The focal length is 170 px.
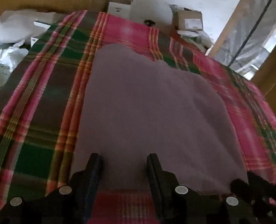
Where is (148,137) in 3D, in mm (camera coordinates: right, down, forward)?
(9, 22, 147)

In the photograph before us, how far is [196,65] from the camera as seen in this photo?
1.381 feet

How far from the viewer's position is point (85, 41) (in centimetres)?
30.0

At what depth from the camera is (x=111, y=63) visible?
0.193 meters

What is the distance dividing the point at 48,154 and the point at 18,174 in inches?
1.50

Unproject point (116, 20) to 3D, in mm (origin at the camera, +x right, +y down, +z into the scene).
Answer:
(-55, -250, 407)

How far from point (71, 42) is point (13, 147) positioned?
0.733 feet

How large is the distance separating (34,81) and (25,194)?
149 mm

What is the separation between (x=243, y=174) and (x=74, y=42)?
1.141ft

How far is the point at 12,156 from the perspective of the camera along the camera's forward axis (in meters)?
0.128

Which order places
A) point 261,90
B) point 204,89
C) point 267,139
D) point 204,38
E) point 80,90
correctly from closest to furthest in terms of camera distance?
1. point 80,90
2. point 204,89
3. point 267,139
4. point 204,38
5. point 261,90

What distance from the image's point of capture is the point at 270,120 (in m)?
0.427

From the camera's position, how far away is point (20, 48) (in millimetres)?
356

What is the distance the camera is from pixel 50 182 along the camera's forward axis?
130 mm

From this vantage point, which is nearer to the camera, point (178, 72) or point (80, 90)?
point (80, 90)

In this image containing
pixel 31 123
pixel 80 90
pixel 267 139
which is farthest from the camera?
pixel 267 139

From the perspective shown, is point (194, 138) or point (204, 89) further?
point (204, 89)

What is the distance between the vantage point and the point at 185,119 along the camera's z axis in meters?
0.189

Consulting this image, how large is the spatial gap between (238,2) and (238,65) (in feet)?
2.800

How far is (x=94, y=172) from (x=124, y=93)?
91 millimetres

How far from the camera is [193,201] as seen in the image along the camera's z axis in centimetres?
6.9

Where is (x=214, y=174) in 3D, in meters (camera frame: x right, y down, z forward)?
(0.082, 0.065, 0.157)

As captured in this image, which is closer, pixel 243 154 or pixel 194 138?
pixel 194 138
